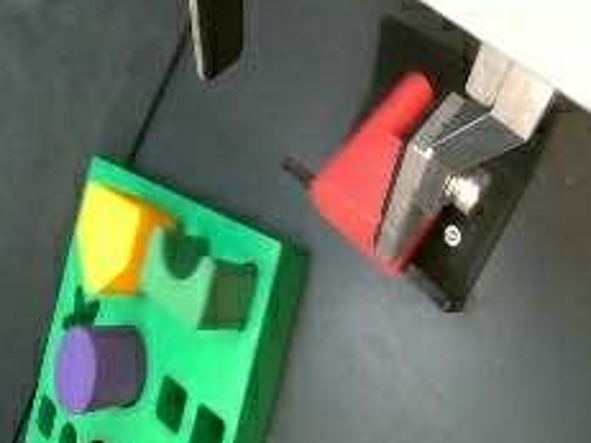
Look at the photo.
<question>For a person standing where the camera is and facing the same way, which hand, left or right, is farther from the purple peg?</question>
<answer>right</answer>
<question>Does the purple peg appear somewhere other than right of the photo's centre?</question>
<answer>yes</answer>
